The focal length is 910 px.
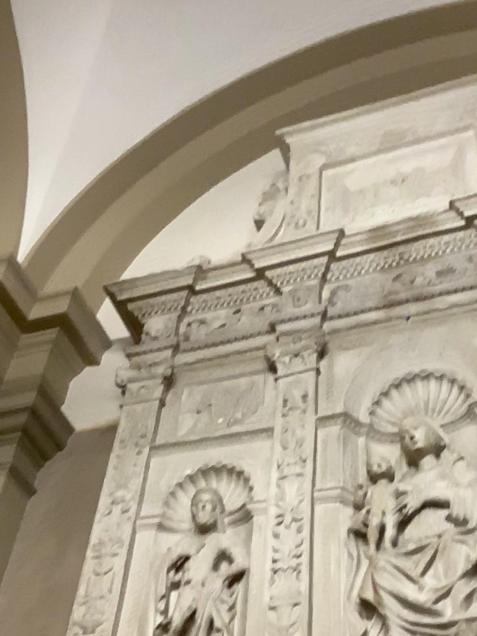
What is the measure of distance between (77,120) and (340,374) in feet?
6.65

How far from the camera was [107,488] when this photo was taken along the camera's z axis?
289 cm

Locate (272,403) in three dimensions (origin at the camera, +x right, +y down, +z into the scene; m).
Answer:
(0.11, 0.28, 3.00)

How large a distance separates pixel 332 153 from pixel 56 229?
127 centimetres

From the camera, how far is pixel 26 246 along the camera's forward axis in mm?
4080

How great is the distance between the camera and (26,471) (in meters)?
3.31

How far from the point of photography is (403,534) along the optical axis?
2.38 m

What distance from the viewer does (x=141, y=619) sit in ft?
8.22

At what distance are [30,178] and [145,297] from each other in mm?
946

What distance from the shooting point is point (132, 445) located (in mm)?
3040

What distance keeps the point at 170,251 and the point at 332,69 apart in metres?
1.25

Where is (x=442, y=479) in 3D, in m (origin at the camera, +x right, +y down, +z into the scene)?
(0.57, 0.45, 2.51)

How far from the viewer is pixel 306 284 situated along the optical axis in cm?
337

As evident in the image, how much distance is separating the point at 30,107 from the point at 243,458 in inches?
88.4

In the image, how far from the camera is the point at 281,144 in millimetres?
4182

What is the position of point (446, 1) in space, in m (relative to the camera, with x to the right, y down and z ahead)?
(0.97, -1.47, 4.36)

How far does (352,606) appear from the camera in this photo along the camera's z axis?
2.28m
